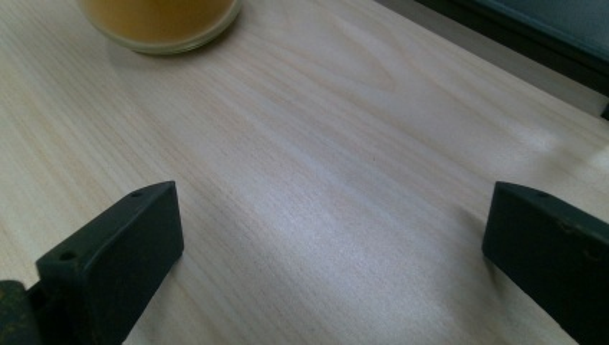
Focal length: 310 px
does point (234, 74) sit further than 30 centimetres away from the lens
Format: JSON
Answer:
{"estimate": false}
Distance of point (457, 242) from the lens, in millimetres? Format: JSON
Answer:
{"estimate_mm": 123}
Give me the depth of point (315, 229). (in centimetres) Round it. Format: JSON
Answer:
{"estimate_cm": 12}
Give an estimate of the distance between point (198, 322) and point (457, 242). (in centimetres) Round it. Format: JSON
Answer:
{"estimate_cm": 10}
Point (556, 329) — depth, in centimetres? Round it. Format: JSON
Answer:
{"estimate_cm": 11}
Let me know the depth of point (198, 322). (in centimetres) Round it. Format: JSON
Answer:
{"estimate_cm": 11}
